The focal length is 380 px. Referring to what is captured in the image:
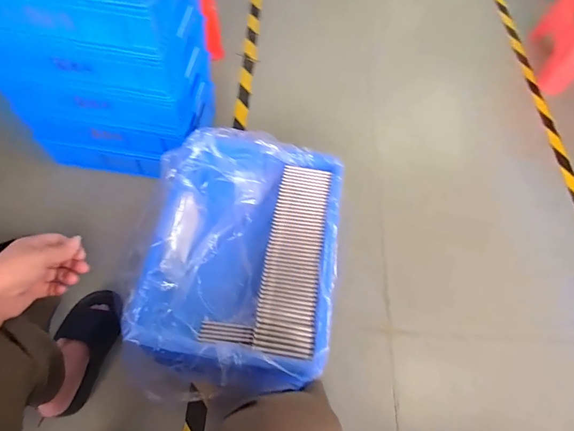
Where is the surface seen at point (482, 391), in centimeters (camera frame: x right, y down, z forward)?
(64.4, 57.9, 124.6)

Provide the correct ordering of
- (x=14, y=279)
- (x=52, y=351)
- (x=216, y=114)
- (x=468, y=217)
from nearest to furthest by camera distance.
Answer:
(x=14, y=279), (x=52, y=351), (x=216, y=114), (x=468, y=217)

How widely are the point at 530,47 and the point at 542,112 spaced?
12.32 inches

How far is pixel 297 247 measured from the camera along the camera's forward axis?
2.220 ft

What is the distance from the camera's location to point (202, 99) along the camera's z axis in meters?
0.996

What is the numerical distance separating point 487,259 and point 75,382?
4.491 feet

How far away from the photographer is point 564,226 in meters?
1.140

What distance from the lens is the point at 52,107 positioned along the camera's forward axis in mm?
881

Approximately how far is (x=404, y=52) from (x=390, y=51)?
0.093m

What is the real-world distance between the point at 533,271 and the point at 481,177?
45.5 cm

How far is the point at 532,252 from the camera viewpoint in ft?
4.087

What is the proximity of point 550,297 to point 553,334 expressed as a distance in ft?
0.352

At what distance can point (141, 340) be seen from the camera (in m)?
0.551

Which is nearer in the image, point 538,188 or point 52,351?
point 52,351

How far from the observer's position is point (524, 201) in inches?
52.05

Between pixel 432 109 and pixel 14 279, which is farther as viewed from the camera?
pixel 432 109

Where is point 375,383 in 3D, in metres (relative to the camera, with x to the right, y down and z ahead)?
(0.202, 0.382, 0.858)

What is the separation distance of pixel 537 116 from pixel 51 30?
4.675 feet

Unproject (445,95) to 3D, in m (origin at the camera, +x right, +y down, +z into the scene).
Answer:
(0.764, -0.578, 1.822)

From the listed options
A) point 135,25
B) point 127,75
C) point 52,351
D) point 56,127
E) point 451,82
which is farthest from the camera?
point 451,82

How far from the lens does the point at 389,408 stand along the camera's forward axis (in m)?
0.817

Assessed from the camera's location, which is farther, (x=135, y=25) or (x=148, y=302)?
(x=135, y=25)

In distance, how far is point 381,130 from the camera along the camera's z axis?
82.94 inches
